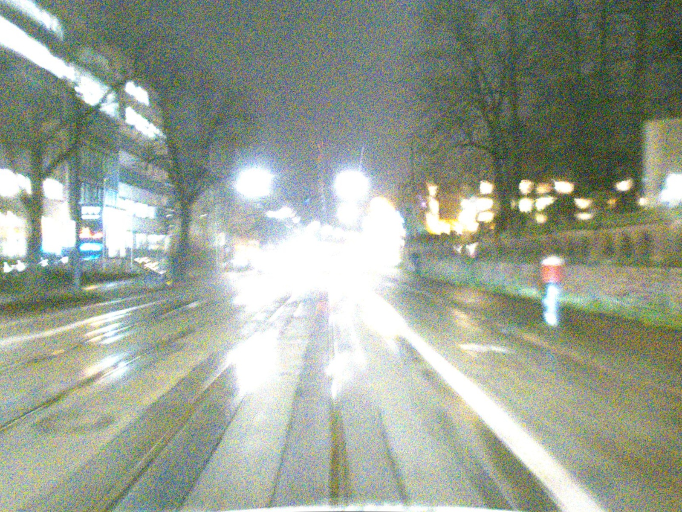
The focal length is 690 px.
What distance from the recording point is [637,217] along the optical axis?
14920 millimetres

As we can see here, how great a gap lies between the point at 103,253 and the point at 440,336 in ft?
144

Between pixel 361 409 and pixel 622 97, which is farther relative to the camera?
pixel 622 97

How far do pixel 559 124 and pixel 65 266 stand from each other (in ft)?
91.1

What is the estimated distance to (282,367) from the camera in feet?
30.8

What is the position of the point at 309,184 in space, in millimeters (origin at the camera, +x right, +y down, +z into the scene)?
(-2761, -6045, 60722)

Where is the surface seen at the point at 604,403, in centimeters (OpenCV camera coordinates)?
(283, 151, 738)

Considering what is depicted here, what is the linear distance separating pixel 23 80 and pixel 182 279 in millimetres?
24039

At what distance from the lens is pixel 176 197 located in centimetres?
4321

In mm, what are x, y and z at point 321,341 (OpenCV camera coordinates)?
(-330, 1401, 11825)

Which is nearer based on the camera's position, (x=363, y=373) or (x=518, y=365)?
(x=363, y=373)

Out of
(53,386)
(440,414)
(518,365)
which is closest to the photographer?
(440,414)

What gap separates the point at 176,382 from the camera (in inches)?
331

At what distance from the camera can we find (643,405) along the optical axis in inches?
288

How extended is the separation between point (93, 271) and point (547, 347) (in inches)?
1374

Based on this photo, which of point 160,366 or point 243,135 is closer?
point 160,366

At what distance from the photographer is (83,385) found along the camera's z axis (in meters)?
8.42

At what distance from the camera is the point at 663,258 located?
13557mm

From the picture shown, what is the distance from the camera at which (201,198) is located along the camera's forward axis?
43.3 metres

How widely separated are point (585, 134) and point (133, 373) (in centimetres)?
3408

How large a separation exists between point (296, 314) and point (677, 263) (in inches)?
336

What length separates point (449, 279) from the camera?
1490 inches

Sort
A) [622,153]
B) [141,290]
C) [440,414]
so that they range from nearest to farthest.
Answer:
[440,414]
[622,153]
[141,290]
